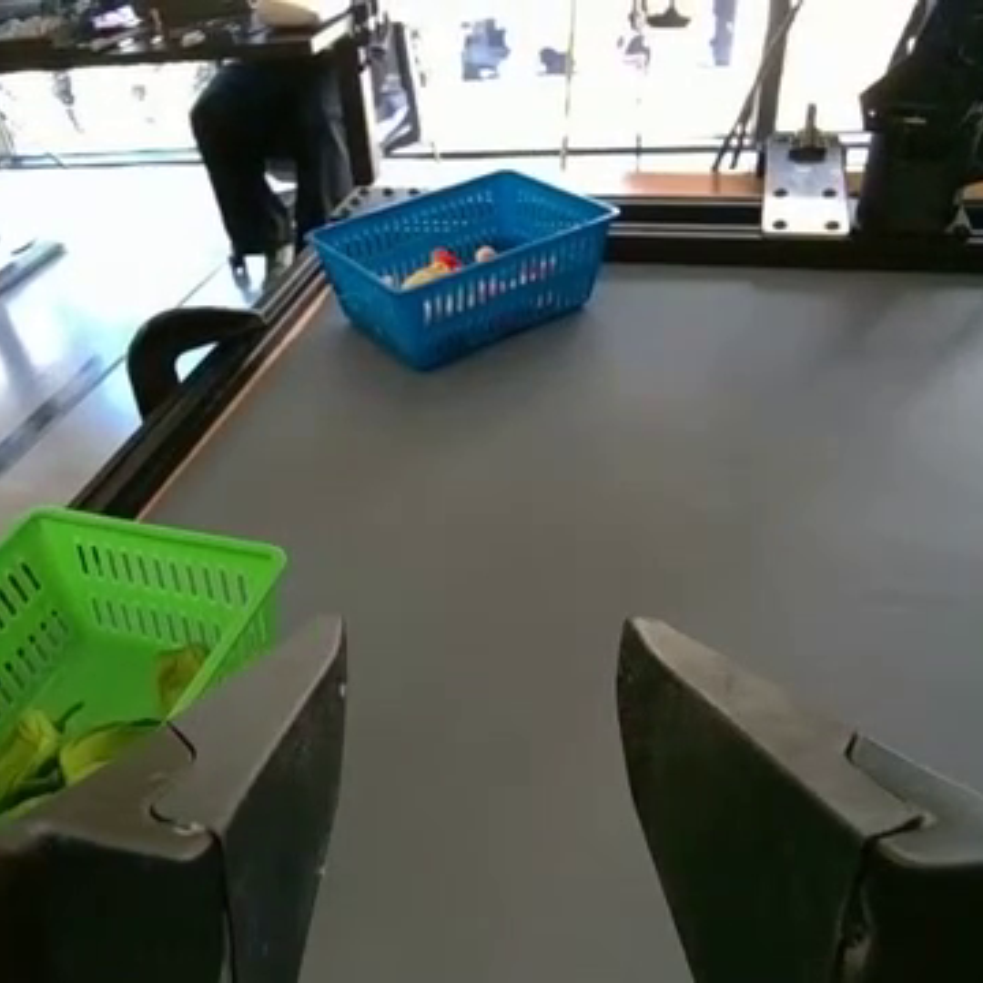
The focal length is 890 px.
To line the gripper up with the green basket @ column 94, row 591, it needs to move 135 mm to the left.
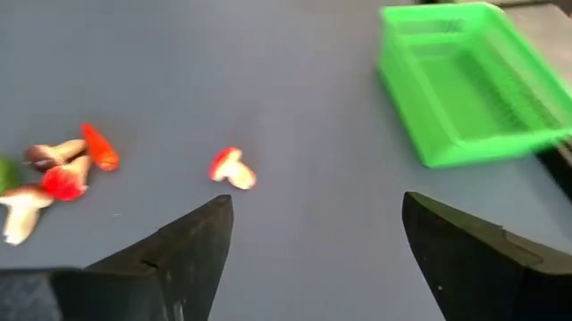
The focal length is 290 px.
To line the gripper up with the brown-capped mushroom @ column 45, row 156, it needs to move 182 mm to the left.
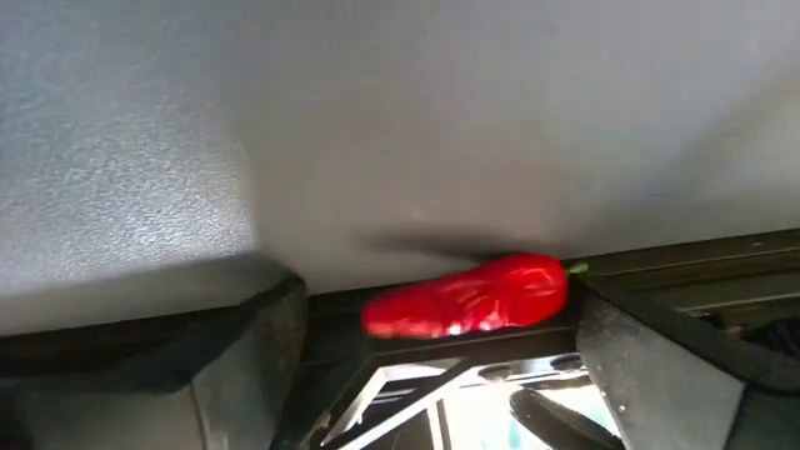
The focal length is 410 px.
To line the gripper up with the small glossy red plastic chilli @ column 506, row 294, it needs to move 15 mm to the right.
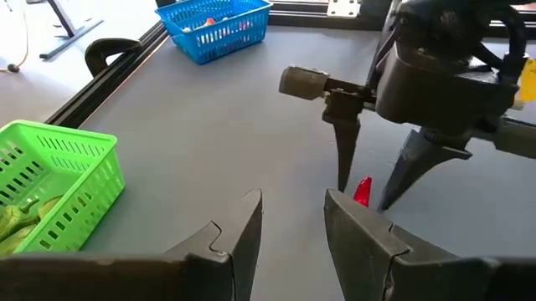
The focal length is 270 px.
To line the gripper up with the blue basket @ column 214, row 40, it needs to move 93 mm to the left.
